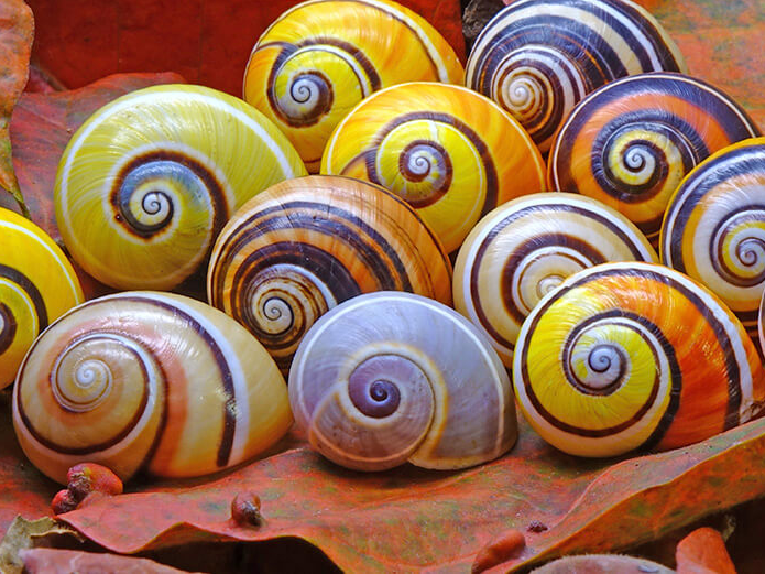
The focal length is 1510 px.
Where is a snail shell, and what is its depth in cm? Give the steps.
Pixel: (148, 389)
Edge pixels: (13, 391), (284, 389)
Size in the image = sqrt((284 - 13)^2 + (391 - 389)^2) = 271 px
Actual size: about 2.4 cm
Distance = focal length * actual size / size in the image = 1510 * 2.4 / 271 = 13.4 cm
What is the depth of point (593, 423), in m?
0.13
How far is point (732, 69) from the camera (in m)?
0.17
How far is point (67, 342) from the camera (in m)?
0.14
